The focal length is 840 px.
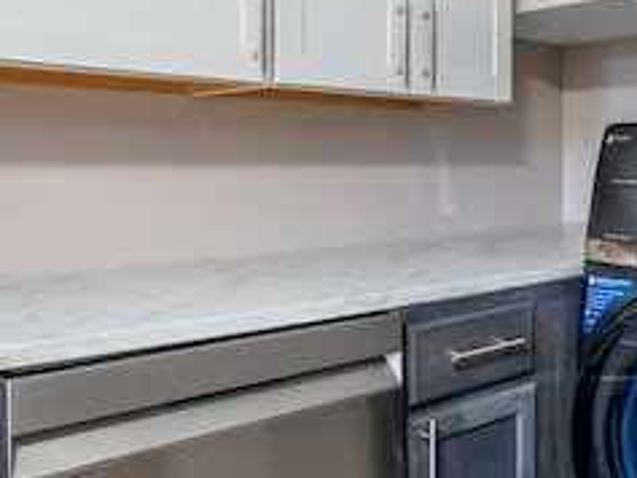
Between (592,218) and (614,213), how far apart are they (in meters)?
0.05

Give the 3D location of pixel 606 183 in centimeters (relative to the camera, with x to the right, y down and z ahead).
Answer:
(61, -12, 171)

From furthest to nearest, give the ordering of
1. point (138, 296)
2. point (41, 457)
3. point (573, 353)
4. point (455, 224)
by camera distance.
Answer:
point (455, 224) → point (573, 353) → point (138, 296) → point (41, 457)

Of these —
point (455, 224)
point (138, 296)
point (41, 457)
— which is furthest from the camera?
point (455, 224)

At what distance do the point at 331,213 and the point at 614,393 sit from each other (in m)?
0.83

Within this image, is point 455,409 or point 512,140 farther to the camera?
point 512,140

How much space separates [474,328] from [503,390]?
0.16 meters

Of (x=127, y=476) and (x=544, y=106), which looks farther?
(x=544, y=106)

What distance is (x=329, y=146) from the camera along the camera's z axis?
2140 mm

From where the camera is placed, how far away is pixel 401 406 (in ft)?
4.83

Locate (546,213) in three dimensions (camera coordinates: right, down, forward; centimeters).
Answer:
(73, -8, 260)

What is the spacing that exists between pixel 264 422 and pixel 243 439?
0.04 metres

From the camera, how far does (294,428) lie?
133 cm

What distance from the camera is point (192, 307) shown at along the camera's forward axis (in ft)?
4.45

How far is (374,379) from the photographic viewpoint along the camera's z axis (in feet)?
4.69

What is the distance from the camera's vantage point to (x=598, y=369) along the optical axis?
5.51ft

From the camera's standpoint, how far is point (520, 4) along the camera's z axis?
6.88ft

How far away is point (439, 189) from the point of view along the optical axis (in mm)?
2349

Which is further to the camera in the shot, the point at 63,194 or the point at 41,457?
the point at 63,194

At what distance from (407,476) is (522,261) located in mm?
519

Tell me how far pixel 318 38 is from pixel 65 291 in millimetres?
685

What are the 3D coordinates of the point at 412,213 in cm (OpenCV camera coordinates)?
(27, -7, 230)

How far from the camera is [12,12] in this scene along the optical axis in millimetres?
1413
